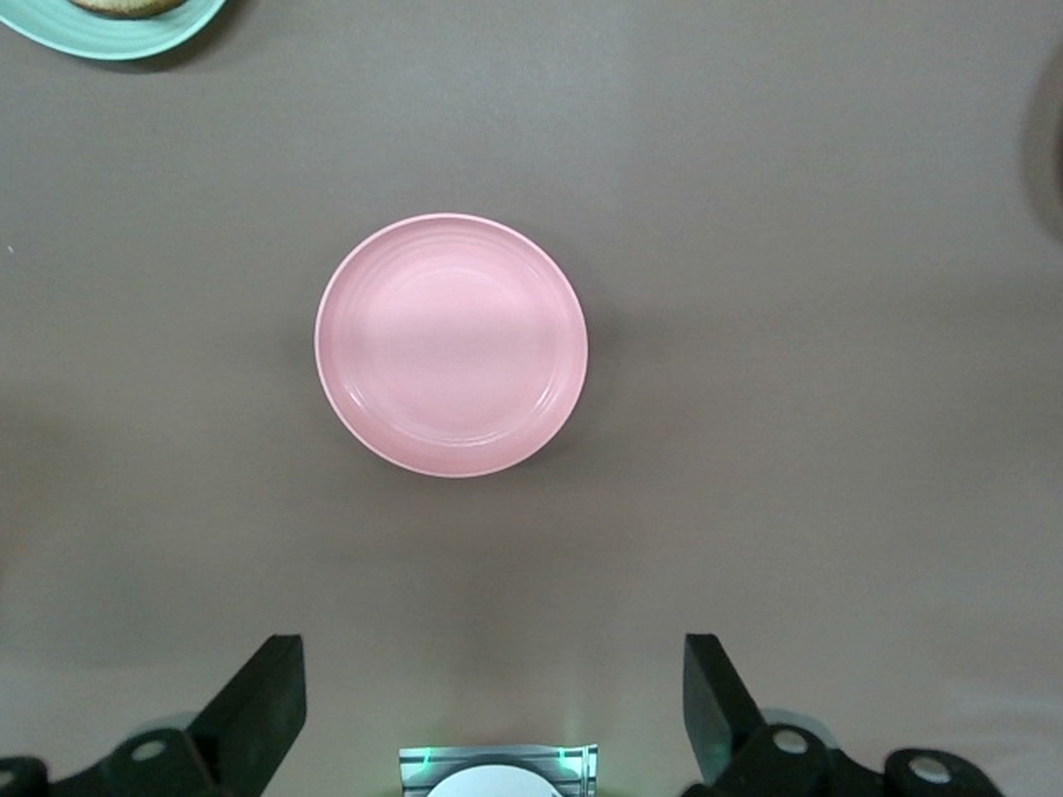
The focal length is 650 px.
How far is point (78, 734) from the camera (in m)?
0.596
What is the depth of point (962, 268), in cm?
48.6
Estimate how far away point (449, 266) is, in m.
0.465
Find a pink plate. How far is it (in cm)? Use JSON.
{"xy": [452, 347], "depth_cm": 48.7}
